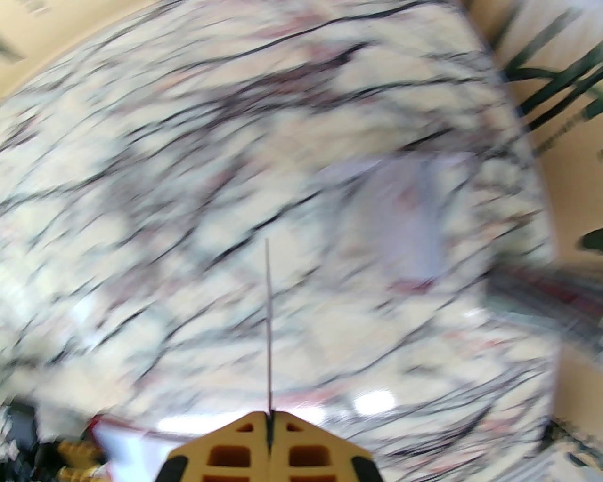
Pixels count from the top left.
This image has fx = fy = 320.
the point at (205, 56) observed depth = 0.291 meters
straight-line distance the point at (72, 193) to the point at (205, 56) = 0.214 meters
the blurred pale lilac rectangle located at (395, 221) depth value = 0.259 meters
